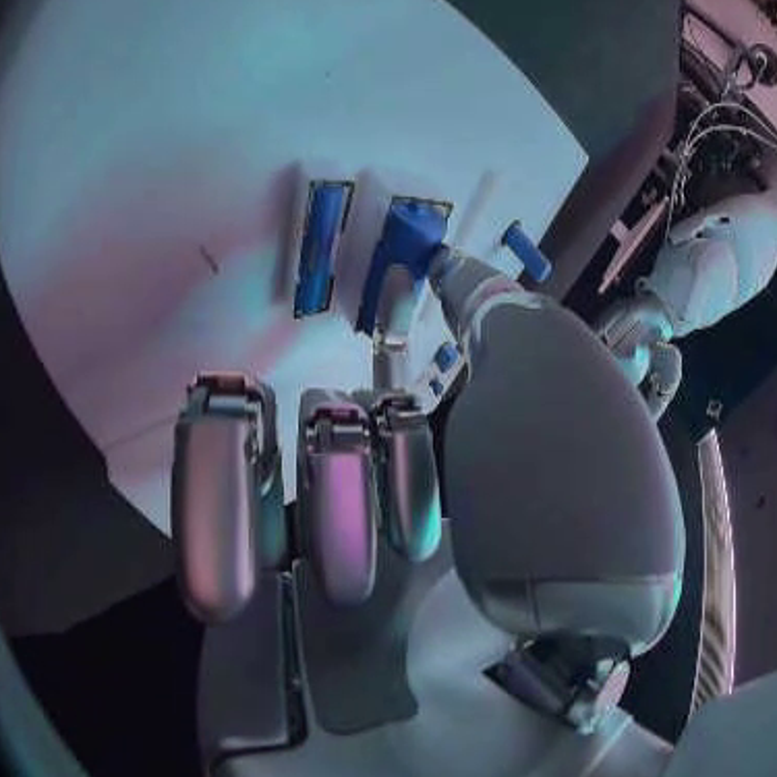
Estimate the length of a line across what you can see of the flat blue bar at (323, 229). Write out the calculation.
Actual size ≈ 5.0 cm
Endpoints: (309, 313), (332, 181)
Apparent size = √((332 - 309)² + (313 - 181)²) = 134 px
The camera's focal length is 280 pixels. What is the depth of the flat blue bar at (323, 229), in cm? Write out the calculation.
Depth = focal length × actual size / apparent size = 280 × 5.0 / 134 = 10.4 cm
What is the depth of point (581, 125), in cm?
18.3
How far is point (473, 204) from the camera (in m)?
0.165
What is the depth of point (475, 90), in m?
0.108
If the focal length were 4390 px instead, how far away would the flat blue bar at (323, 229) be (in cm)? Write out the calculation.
Depth = focal length × actual size / apparent size = 4390 × 5.0 / 134 = 163.8 cm
